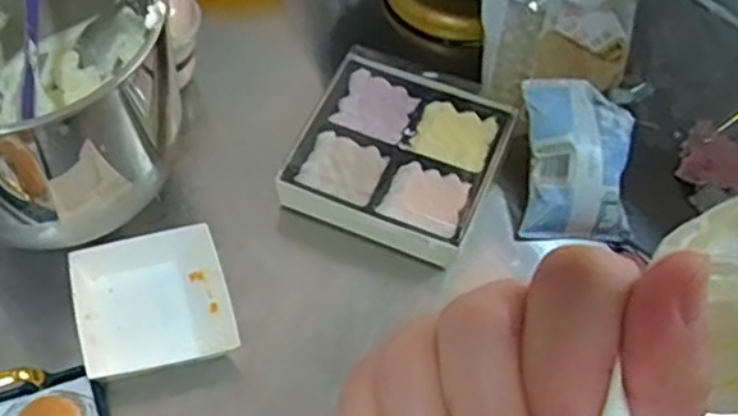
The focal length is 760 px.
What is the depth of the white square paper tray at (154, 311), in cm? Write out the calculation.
Opposite edges: (74, 322), (228, 289)
Real size ≈ 13.5 cm
Size in pixels = √((228 - 74)² + (322 - 289)²) = 157 px
Depth = focal length × real size / size in pixels = 760 × 13.5 / 157 = 65.4 cm
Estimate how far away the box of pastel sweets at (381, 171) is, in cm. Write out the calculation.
Opposite edges: (305, 125), (485, 195)
Real size ≈ 18.1 cm
Size in pixels = √((485 - 305)² + (195 - 125)²) = 193 px
Depth = focal length × real size / size in pixels = 760 × 18.1 / 193 = 71.3 cm
